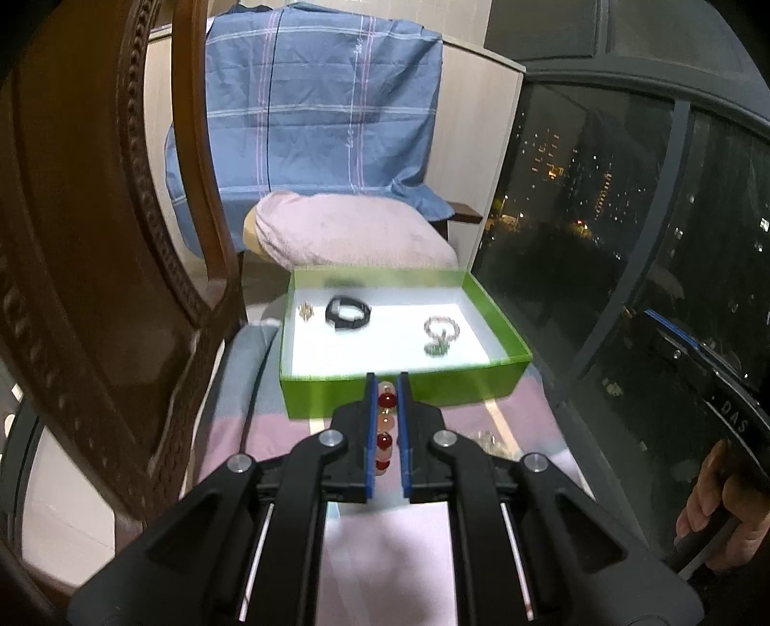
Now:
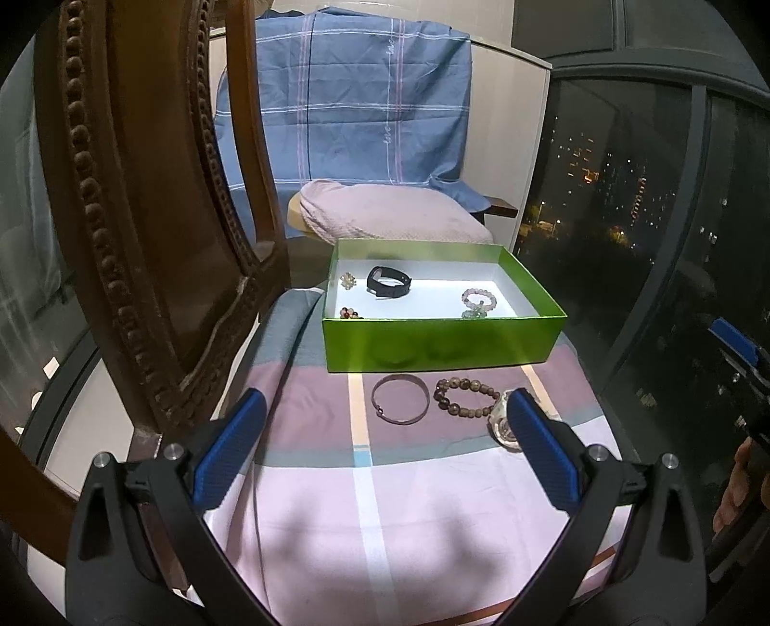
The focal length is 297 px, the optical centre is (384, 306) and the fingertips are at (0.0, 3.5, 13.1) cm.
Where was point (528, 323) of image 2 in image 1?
[493, 365]
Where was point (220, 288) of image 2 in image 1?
[169, 346]
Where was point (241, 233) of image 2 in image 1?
[188, 285]
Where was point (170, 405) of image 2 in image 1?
[142, 492]
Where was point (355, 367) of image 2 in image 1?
[316, 413]
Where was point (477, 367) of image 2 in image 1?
[441, 405]
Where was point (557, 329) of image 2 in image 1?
[523, 366]
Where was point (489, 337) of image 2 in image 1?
[453, 379]
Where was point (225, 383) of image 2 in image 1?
[189, 448]
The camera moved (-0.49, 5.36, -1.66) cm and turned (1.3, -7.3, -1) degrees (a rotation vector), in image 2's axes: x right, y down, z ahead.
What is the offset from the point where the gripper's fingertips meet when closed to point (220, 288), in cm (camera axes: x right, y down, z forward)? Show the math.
Match in image 1: (169, 346)
Lens distortion: too large to triangulate
Depth ~ 22.2 cm
Right of the camera ~ -13.8 cm
Down from the camera ~ -1.5 cm
From the fingertips = (right, down, depth) - fingertips = (-13.8, -1.5, 22.2) - (0.0, 3.5, 13.1) = (-13.8, -5.0, 9.1) cm
Between the fingers? no
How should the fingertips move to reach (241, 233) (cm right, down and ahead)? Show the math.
Match in image 1: (188, 285)
Lens distortion: too large to triangulate
Depth ~ 25.8 cm
Right of the camera ~ -13.9 cm
Down from the camera ~ -7.0 cm
From the fingertips = (right, down, depth) - fingertips = (-13.9, -7.0, 25.8) - (0.0, 3.5, 13.1) = (-13.9, -10.5, 12.7) cm
Between the fingers? no
